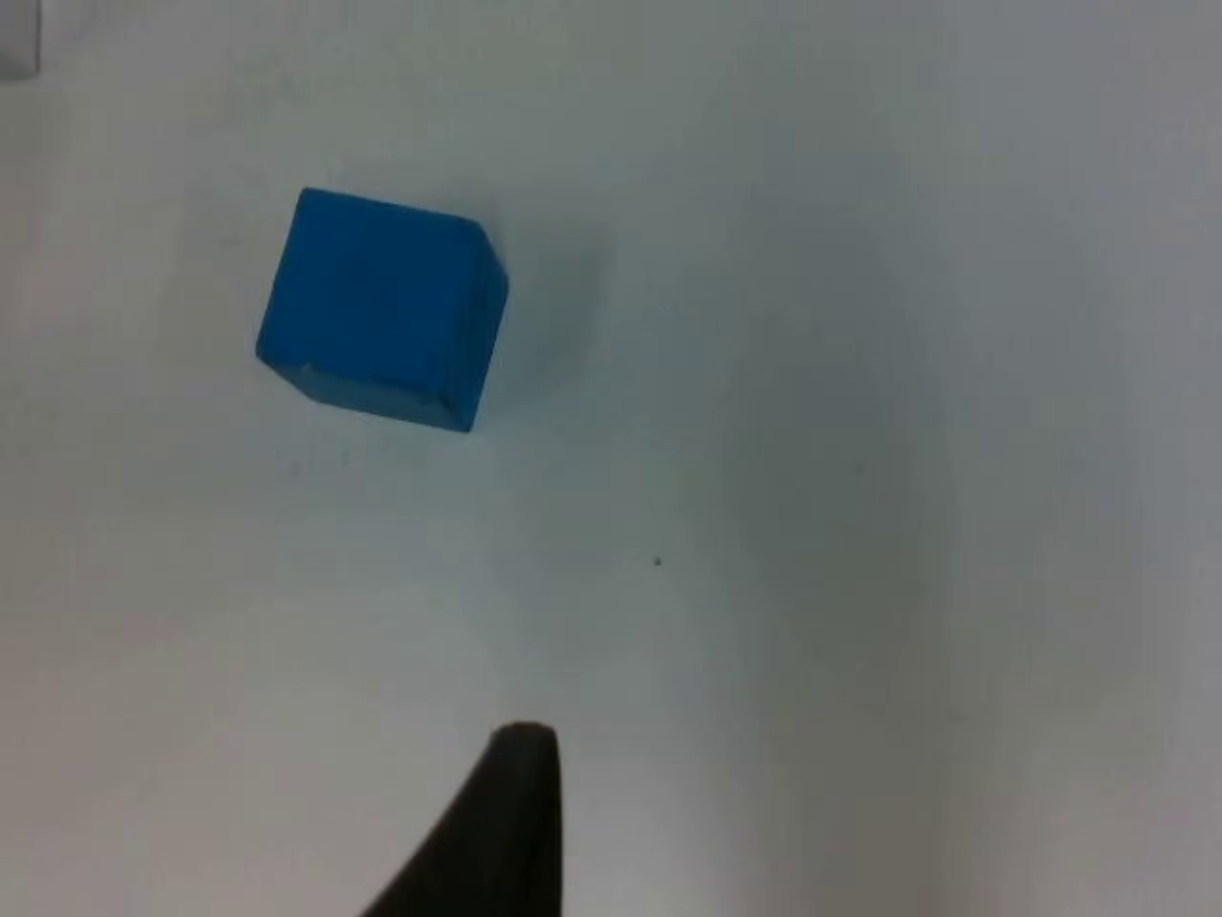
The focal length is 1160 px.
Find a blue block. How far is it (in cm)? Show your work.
Position in the image: (388, 295)
Edges: (275, 279), (495, 337)
Size in the image = sqrt((495 - 275)^2 + (337 - 279)^2) = 228 px
True size ≈ 6.6 cm
Depth = focal length * true size / size in the image = 1160 * 6.6 / 228 = 33.6 cm
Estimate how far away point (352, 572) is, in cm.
34.7
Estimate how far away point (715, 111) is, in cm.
36.4
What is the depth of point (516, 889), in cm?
8.4
